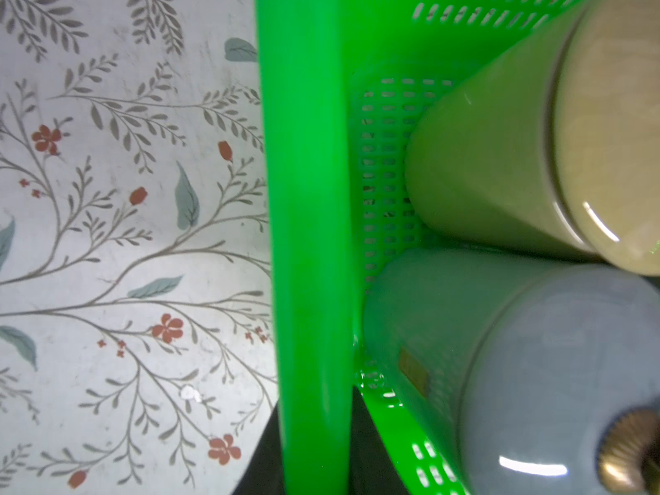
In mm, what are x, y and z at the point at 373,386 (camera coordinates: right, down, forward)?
(24, 72, 155)

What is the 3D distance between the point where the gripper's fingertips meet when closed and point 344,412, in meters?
0.043

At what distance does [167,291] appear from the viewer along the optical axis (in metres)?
0.149

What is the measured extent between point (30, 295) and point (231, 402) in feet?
0.381

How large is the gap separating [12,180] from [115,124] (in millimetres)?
55

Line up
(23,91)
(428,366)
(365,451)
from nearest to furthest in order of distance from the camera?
(365,451) → (428,366) → (23,91)

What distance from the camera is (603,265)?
79 mm

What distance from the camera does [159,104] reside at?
0.456ft

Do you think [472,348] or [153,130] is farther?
[153,130]

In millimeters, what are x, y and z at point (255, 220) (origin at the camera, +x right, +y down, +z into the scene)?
(-41, -14, 152)

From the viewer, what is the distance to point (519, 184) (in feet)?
0.283

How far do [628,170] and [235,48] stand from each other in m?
0.162

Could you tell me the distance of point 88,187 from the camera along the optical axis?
13.8 centimetres

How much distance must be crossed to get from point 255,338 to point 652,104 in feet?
0.565

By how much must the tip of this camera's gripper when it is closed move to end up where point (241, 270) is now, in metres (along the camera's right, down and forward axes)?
(-0.048, -0.038, 0.058)

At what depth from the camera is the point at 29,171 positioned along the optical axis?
13.4 centimetres

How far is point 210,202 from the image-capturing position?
0.484 ft

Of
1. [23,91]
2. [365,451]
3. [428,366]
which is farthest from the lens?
[23,91]

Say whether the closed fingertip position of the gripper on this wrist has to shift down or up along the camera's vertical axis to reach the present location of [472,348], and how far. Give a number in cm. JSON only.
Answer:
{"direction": "up", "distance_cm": 2.2}

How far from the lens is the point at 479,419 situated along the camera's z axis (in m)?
0.075

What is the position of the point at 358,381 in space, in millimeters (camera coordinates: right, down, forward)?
(16, 70, 155)

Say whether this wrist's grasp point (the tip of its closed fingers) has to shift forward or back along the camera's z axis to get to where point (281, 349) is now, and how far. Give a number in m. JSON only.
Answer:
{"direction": "back", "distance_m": 0.040}

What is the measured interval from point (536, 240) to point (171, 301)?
0.167m

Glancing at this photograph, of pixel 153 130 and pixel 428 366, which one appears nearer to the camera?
pixel 428 366

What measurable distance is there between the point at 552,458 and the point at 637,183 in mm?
68

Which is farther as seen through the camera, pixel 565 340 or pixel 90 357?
pixel 90 357

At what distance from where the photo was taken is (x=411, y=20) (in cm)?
12.1
